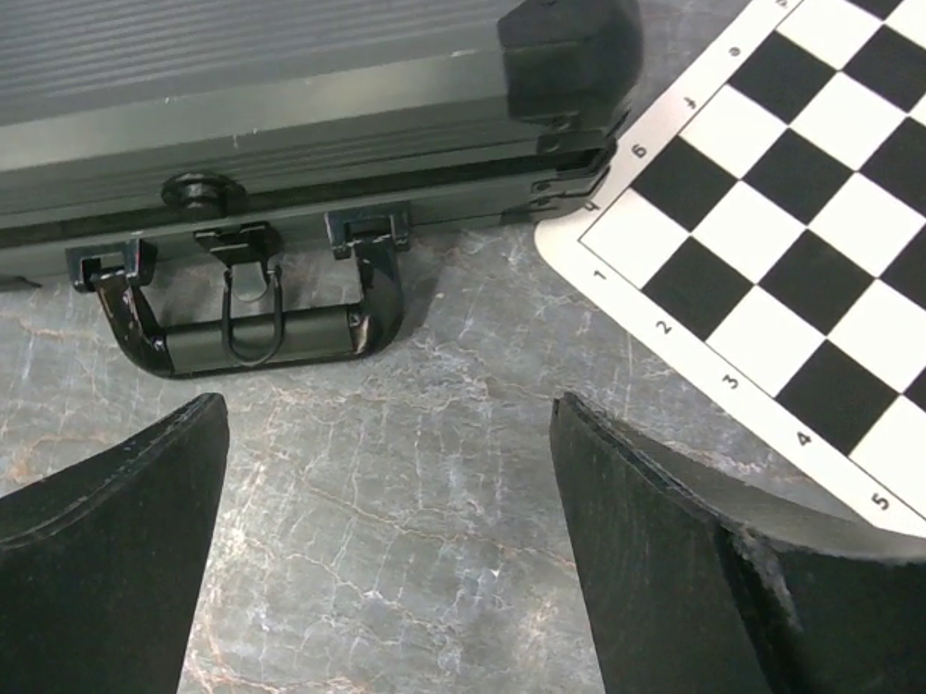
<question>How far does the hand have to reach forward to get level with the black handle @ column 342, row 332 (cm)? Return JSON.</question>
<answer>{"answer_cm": 10.7}</answer>
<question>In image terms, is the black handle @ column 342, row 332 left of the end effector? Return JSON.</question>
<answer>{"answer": true}</answer>
